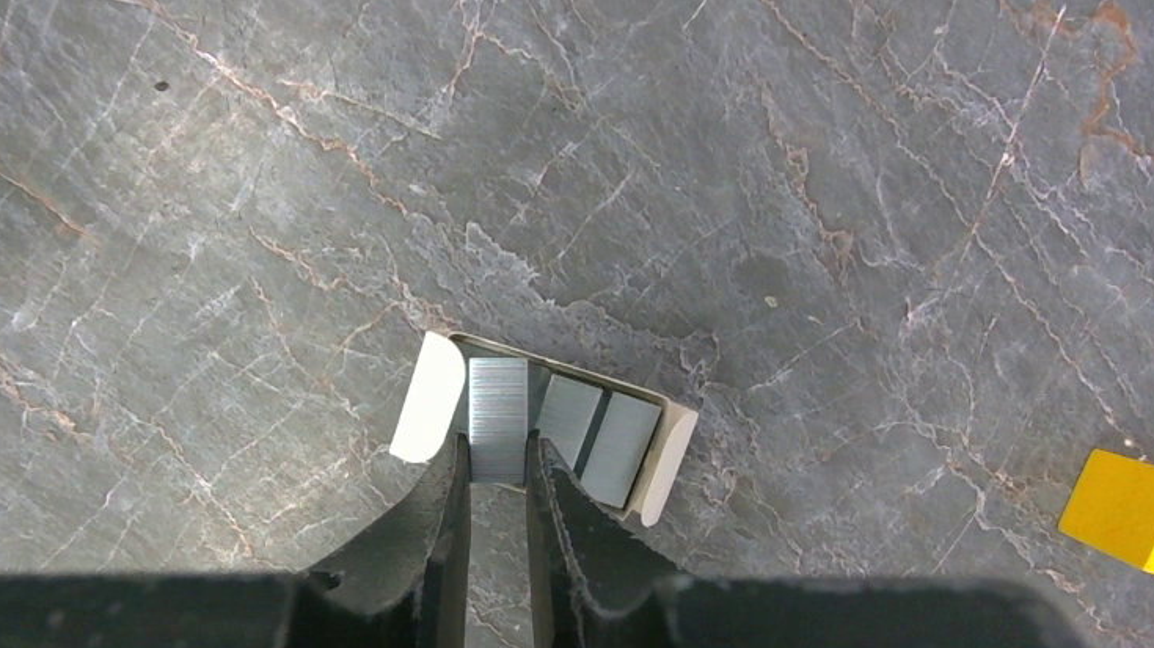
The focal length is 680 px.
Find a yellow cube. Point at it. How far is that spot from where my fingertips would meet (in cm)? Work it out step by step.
Where the fingertips would meet: pixel (499, 452), depth ≈ 15.0 cm
Yellow cube: pixel (1118, 518), depth ≈ 17.5 cm
Ahead = object depth − fingertip depth = 17.5 − 15.0 = 2.5 cm
Right of the fingertips ≈ 16.1 cm
Down from the fingertips ≈ 2.0 cm
Straight-line distance = √(ahead² + right² + down²) = √(2.5² + 16.1² + 2.0²) = 16.4 cm
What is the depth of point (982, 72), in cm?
16.3
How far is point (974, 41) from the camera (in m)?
0.16
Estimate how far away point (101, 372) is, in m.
0.16
